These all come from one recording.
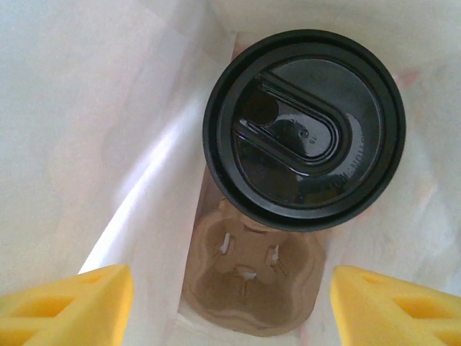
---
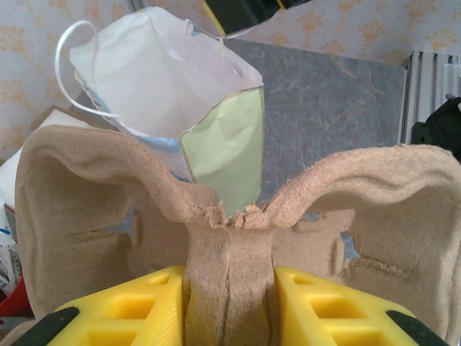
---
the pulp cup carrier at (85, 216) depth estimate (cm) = 12.2
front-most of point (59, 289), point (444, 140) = point (59, 289)
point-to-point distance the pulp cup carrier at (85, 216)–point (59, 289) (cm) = 3.4
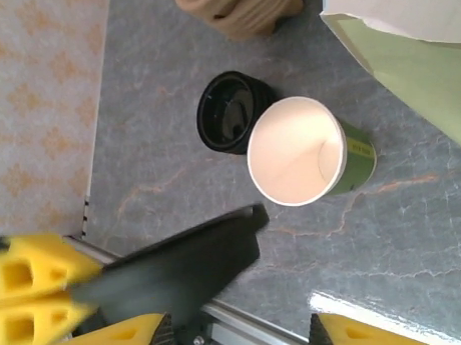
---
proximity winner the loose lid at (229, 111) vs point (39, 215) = loose lid at (229, 111)
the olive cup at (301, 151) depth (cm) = 39.2
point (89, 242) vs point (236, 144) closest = point (236, 144)
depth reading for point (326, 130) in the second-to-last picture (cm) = 56.5
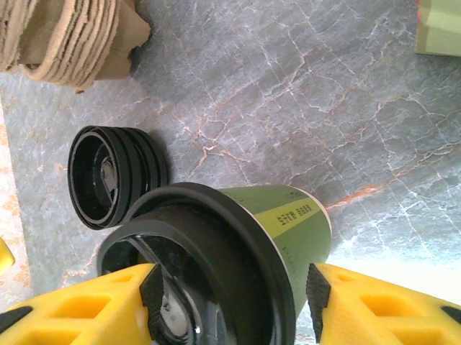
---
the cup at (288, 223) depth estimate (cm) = 12.6
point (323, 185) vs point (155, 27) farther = point (155, 27)
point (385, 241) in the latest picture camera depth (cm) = 16.8
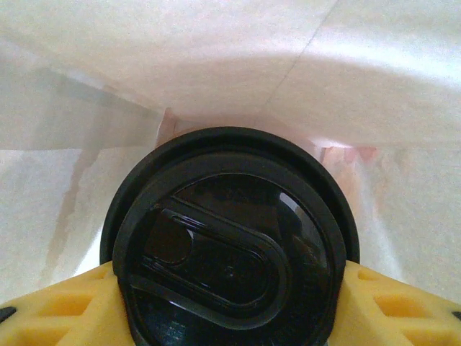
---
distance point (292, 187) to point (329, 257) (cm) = 2.3
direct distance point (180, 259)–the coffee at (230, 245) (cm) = 1.5
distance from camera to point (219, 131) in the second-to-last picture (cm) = 23.1
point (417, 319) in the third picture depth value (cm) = 34.6
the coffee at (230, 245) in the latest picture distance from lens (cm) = 8.0
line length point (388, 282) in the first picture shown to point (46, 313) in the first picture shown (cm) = 9.1
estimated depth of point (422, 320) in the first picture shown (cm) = 6.0
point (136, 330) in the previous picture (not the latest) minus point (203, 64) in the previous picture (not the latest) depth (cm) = -16.2
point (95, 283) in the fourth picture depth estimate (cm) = 7.5
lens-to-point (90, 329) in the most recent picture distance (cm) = 6.3
